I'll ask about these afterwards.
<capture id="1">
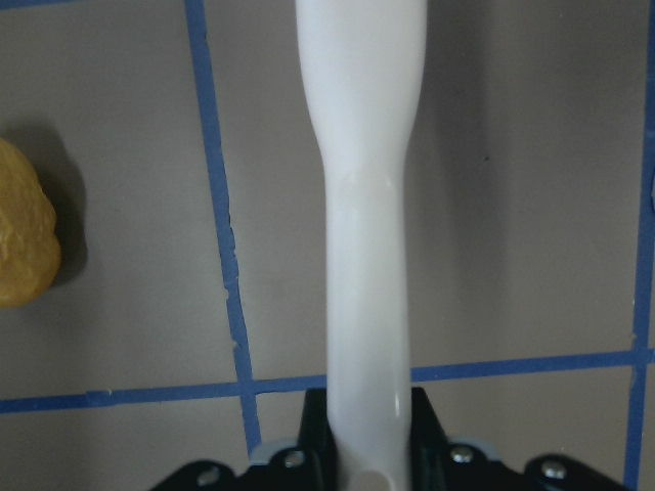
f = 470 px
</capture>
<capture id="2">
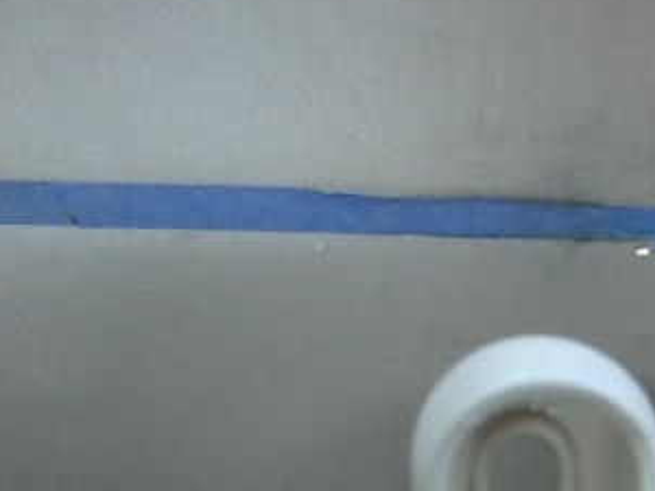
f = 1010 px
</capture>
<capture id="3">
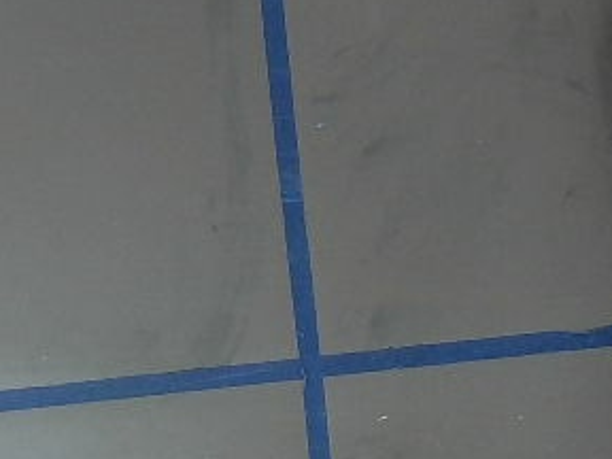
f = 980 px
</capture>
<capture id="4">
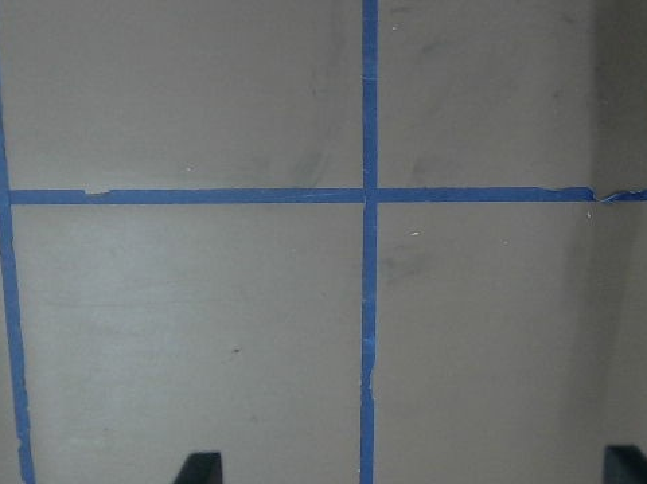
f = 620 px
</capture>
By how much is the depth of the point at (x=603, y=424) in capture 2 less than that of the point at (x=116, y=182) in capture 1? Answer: 14 cm
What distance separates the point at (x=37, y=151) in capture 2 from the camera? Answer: 25 cm
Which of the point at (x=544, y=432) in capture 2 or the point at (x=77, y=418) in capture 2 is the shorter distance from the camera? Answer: the point at (x=544, y=432) in capture 2
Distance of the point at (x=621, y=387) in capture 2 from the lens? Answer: 12 cm
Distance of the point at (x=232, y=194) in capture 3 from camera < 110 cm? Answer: yes
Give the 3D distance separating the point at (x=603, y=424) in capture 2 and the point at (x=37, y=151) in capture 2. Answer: 16 cm
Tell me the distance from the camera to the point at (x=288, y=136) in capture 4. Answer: 42 cm
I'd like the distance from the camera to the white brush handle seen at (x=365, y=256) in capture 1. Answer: 13 cm
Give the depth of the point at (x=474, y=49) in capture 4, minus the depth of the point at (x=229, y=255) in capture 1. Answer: 12 cm
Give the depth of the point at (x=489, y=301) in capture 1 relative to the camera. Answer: 29 cm
